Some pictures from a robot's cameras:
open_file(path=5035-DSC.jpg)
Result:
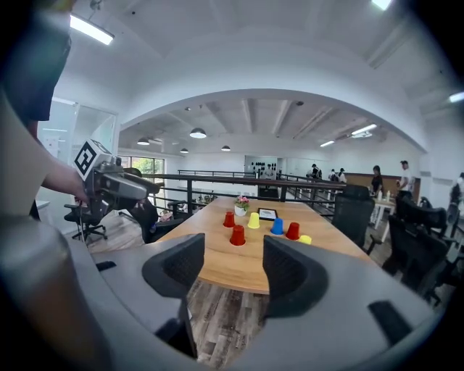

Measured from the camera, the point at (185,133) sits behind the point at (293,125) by 3.3 ft.
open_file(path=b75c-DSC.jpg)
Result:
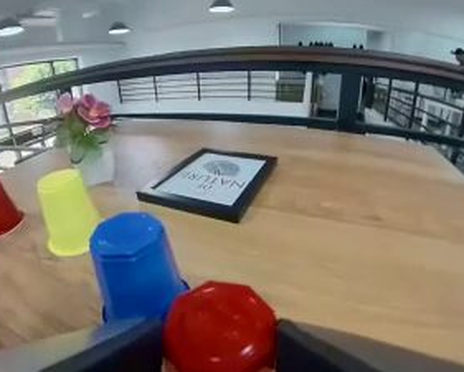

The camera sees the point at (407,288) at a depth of 0.6 ft.
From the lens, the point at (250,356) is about 0.3 ft away.
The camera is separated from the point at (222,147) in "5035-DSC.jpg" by 20.6 ft.
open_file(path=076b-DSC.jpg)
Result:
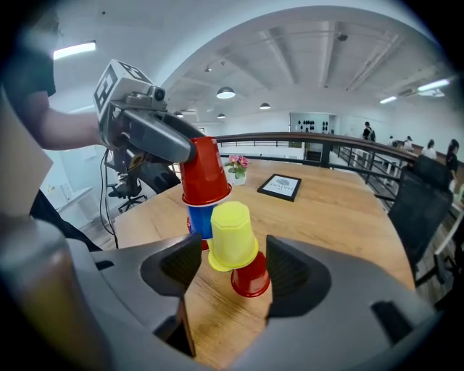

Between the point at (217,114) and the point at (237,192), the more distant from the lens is the point at (217,114).
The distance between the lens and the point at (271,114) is 16.8 ft.
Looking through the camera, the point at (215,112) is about 18.9 ft away.
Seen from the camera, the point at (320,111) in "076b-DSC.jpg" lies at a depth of 12.4 ft.
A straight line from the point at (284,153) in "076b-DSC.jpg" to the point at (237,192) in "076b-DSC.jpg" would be 18.0 ft long.
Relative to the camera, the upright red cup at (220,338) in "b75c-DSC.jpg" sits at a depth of 0.3 ft.
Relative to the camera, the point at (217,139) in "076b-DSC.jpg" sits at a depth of 3.9 ft.
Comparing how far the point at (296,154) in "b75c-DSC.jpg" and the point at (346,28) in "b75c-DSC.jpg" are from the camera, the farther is the point at (346,28) in "b75c-DSC.jpg".
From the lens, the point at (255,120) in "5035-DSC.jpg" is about 15.3 ft away.
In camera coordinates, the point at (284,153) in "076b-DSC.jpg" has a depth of 16.7 ft.
